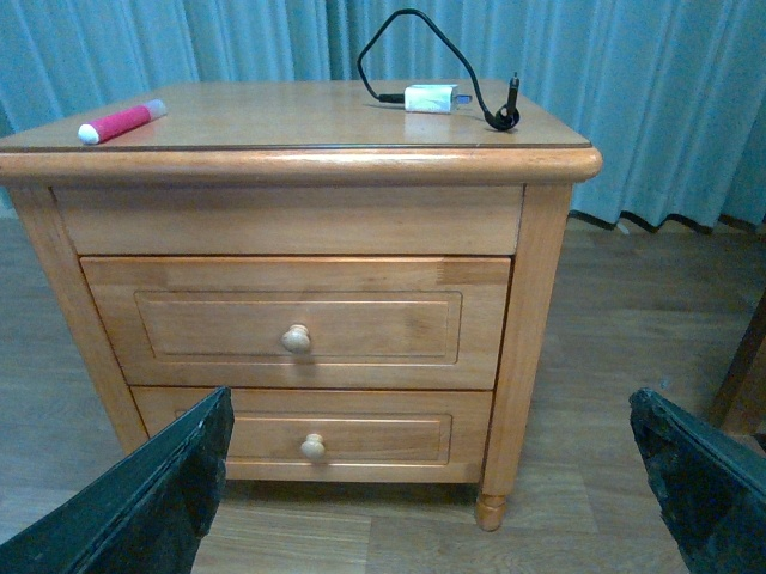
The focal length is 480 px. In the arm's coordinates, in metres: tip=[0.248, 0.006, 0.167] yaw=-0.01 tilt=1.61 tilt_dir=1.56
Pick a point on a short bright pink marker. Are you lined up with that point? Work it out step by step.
Short bright pink marker: pixel (120, 123)
Where the gripper would land if it went straight down: below the image
Offset right in the image ≈ -0.227 m
Offset up in the image ≈ 0.336 m
Image right, in the arm's axes = (cos(yaw), sin(yaw)) = (cos(-0.01), sin(-0.01)) = (1.000, -0.010)
Image up, in the arm's axes = (-sin(yaw), cos(yaw)) = (0.010, 1.000)
Move = offset right × image right + offset up × image up = -0.227 × (1.000, -0.010) + 0.336 × (0.010, 1.000) = (-0.224, 0.338) m
New position = tip + move = (0.248, 0.006) + (-0.224, 0.338) = (0.024, 0.344) m
Length of the move = √((-0.224)² + 0.338²) = 0.405 m
Lined up (within 0.02 m)? 0.405 ≥ 0.02, so no
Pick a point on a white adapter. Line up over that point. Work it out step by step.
White adapter: pixel (431, 97)
Where the gripper would land if it went straight down: below the image
Offset right in the image ≈ 0.037 m
Offset up in the image ≈ 0.407 m
Image right, in the arm's axes = (cos(yaw), sin(yaw)) = (cos(-0.01), sin(-0.01)) = (1.000, -0.010)
Image up, in the arm's axes = (-sin(yaw), cos(yaw)) = (0.010, 1.000)
Move = offset right × image right + offset up × image up = 0.037 × (1.000, -0.010) + 0.407 × (0.010, 1.000) = (0.041, 0.407) m
New position = tip + move = (0.248, 0.006) + (0.041, 0.407) = (0.289, 0.413) m
Length of the move = √(0.041² + 0.407²) = 0.409 m
Lined up before the move (within 0.02 m)? 0.409 ≥ 0.02, so no
